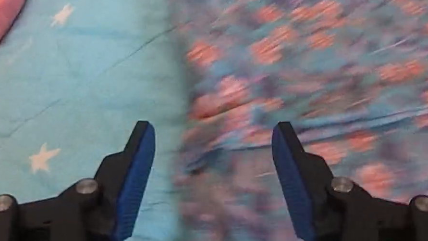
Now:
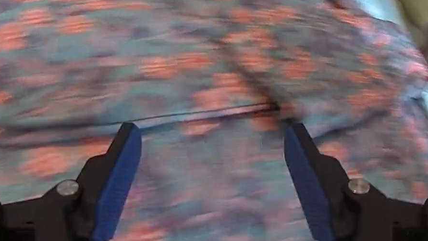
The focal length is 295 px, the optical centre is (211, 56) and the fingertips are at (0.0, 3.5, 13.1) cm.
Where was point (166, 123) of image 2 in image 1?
[407, 118]
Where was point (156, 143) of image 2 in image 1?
[402, 133]
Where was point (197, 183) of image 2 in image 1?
out of view
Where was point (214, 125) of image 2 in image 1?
out of view
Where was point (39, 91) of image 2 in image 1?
[308, 97]
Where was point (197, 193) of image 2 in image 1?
out of view
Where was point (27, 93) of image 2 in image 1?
[298, 99]
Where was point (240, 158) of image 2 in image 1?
out of view
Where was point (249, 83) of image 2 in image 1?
out of view
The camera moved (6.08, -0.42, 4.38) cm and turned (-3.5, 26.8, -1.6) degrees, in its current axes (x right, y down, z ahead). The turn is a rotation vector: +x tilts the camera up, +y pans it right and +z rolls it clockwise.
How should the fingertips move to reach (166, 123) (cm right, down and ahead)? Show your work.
In image 1: (407, 118)
Lens distortion: too large to triangulate
Depth by eye: about 14.4 cm
Right of the camera = (x - centre x) * depth / focal length = (166 - 211) * 14.4 / 295 = -2.2 cm
Down from the camera = (y - centre y) * depth / focal length = (123 - 56) * 14.4 / 295 = 3.3 cm
Offset = (right, down, depth) - fingertips = (-2.2, 3.3, 14.4) - (0.0, 3.5, 13.1) = (-2.2, -0.2, 1.3) cm
If I closed now, would that point be between the fingertips? maybe
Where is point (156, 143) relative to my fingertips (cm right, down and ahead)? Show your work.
In image 1: (402, 133)
Lens distortion: too large to triangulate
Depth by eye: about 13.5 cm
Right of the camera: about -2.6 cm
Down from the camera: about 4.2 cm
Offset = (right, down, depth) - fingertips = (-2.6, 4.2, 13.5) - (0.0, 3.5, 13.1) = (-2.6, 0.7, 0.4) cm
If I closed now, would that point be between the fingertips? maybe
